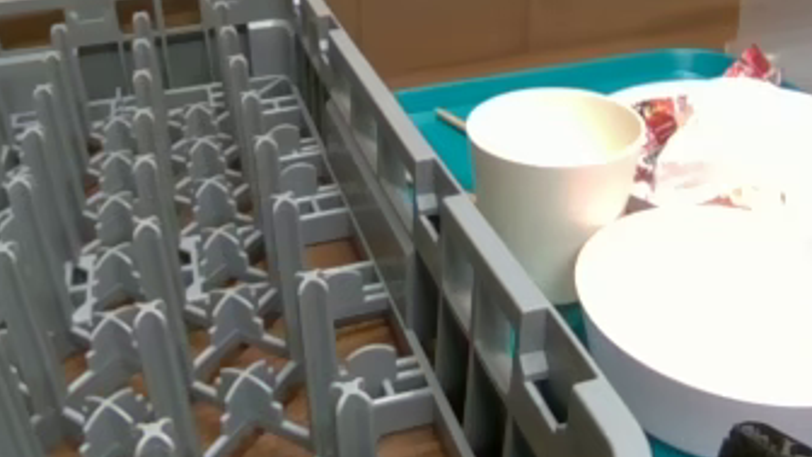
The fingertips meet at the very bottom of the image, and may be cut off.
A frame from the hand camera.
Operator: Identify whether the empty bowl at (743,332) is left or right of the gripper in the image.
Robot: right
Operator: I need the approach-axis distance from the fingertips to the empty bowl at (743,332).
Robot: 20.1 centimetres
